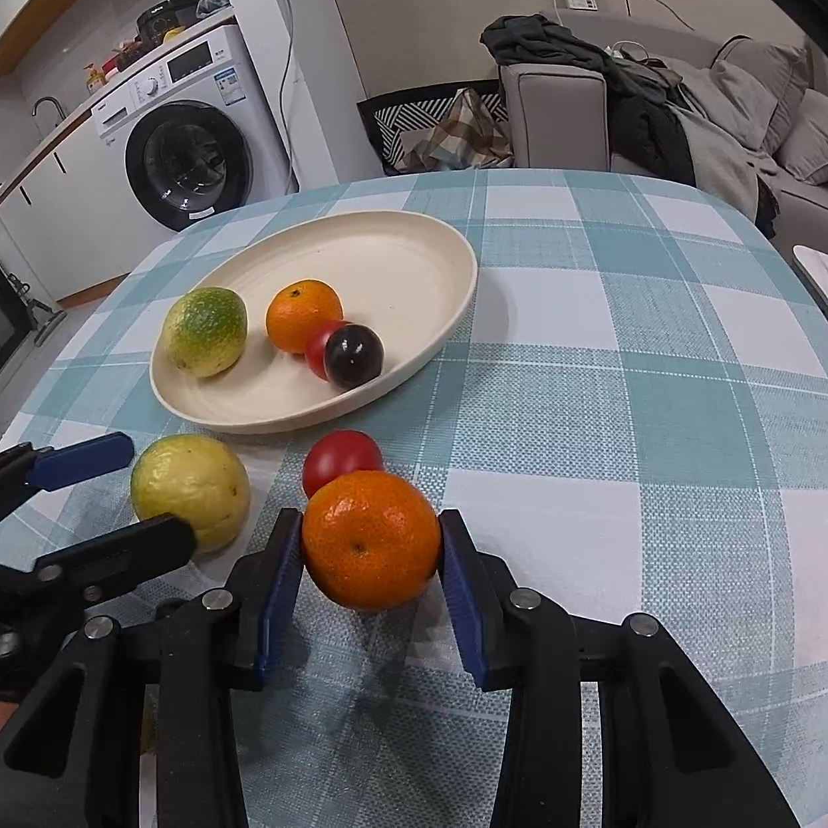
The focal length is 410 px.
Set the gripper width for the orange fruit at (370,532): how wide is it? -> about 0.038 m
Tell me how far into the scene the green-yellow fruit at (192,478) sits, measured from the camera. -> about 0.133 m
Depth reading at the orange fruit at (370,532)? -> about 0.103 m
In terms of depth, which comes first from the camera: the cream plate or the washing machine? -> the cream plate
